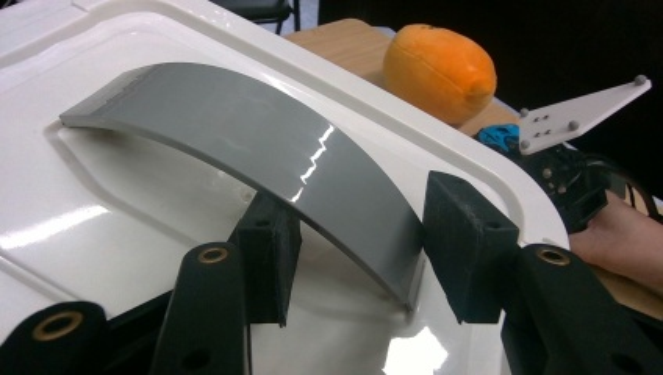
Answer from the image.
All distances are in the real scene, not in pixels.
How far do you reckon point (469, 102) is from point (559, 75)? 93.6 cm
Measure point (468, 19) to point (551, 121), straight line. 116.3 cm
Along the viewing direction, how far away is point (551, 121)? 26.3 cm
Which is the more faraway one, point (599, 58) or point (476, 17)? Point (476, 17)
